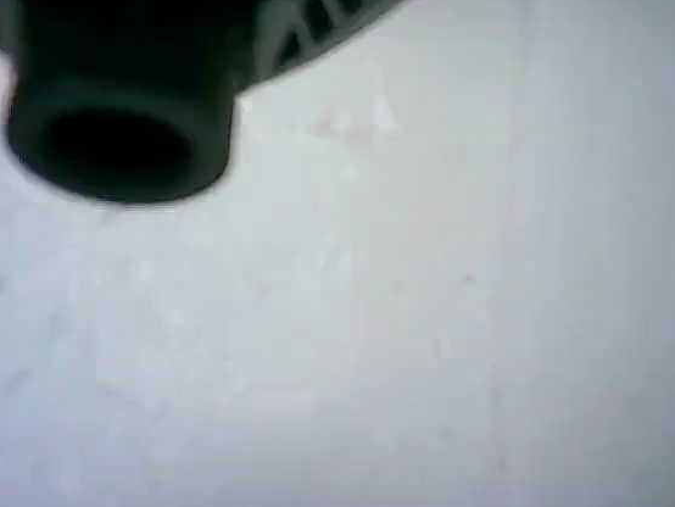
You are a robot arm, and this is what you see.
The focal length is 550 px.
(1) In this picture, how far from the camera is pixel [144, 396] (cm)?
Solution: About 25.5 centimetres
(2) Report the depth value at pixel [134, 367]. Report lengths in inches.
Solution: About 9.8 inches
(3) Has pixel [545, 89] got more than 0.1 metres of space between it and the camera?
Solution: Yes
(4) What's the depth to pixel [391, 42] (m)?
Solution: About 0.201 metres
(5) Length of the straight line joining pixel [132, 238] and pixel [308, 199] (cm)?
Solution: About 7.5 centimetres
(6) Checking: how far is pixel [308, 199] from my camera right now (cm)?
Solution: About 22.2 centimetres
